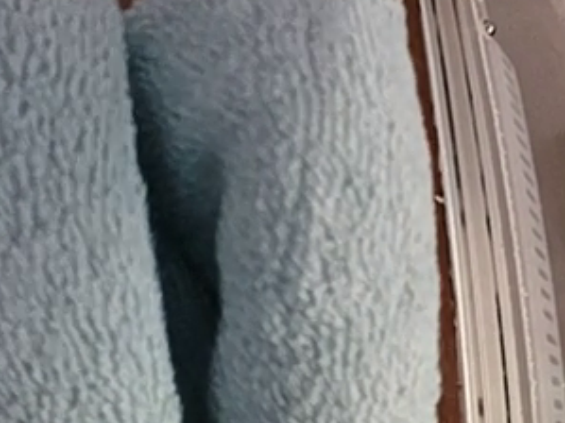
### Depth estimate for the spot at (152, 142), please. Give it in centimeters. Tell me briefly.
From where the picture was taken, the spot at (152, 142) is about 8.2 cm away.

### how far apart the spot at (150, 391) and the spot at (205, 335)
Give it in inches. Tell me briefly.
Going straight from the spot at (150, 391) to the spot at (205, 335) covers 0.6 in.

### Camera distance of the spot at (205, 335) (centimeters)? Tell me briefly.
The camera is separated from the spot at (205, 335) by 8.6 cm.

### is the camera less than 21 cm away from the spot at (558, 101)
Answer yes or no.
no

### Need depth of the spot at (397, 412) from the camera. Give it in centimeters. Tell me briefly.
The range from the camera to the spot at (397, 412) is 7.7 cm.

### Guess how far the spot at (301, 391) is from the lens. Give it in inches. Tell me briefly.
The distance from the camera to the spot at (301, 391) is 2.9 in.

